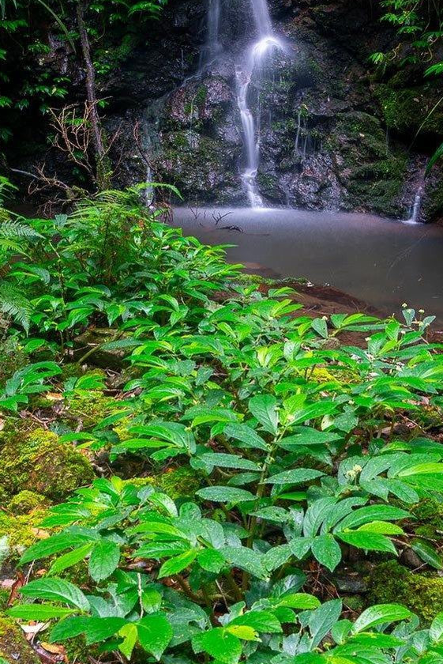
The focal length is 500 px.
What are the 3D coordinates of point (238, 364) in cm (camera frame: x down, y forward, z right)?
(12, 182, 7)

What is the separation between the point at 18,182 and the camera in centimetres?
687

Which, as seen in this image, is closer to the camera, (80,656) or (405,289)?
(80,656)

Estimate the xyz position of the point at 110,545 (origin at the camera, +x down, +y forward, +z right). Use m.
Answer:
(0.39, 0.92, -0.20)

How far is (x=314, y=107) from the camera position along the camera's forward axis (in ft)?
23.4

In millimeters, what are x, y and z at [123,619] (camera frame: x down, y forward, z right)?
(465, 823, -155)

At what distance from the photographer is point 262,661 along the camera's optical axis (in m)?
0.85

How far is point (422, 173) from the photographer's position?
616 cm

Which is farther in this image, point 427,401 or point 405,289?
point 405,289

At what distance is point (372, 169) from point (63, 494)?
6.15 m

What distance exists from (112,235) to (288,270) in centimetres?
228

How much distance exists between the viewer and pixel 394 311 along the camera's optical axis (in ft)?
12.7

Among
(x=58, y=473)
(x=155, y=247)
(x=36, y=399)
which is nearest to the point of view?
(x=58, y=473)

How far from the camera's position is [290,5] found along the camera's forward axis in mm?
7658

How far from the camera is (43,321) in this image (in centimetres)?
247

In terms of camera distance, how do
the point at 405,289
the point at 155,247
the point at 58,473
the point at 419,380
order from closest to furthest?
the point at 419,380 → the point at 58,473 → the point at 155,247 → the point at 405,289

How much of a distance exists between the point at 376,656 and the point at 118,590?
46 cm

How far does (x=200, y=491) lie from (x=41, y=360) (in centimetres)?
156

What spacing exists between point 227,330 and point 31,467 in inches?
32.0

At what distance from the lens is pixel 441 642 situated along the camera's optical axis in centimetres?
82

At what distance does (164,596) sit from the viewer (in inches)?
40.3

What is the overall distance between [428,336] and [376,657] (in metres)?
2.86

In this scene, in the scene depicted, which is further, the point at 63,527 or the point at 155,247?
the point at 155,247
